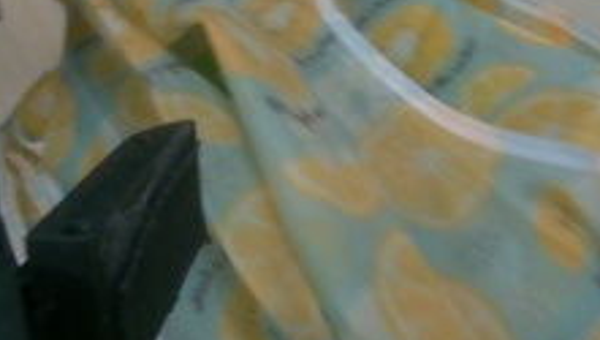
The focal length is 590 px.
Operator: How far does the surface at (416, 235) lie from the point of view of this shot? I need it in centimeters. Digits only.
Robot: 18.8
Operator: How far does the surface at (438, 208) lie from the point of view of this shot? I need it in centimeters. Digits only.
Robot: 19.1
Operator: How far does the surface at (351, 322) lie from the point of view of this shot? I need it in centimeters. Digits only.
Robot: 17.1
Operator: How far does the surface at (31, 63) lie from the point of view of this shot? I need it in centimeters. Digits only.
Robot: 37.5
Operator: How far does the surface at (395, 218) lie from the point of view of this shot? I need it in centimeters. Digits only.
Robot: 19.3
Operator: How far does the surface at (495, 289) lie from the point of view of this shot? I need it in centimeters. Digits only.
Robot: 17.3
